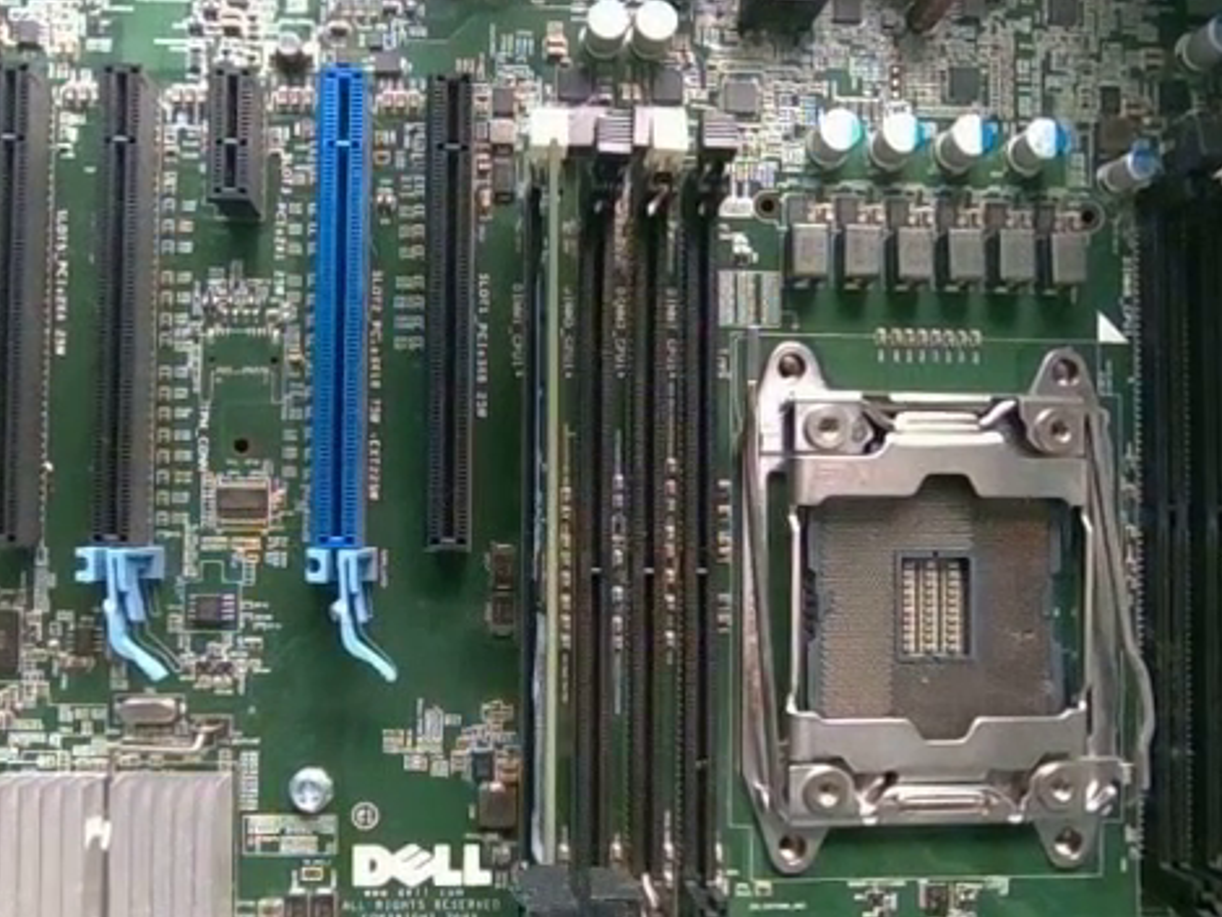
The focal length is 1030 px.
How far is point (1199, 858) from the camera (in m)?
0.203
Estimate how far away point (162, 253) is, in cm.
20.0
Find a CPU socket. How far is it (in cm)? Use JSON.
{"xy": [941, 660], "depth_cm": 20.2}
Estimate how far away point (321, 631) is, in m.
0.198
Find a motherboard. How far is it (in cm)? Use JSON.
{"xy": [399, 407], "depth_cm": 20.1}
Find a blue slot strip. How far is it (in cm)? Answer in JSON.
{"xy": [340, 558], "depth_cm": 18.4}
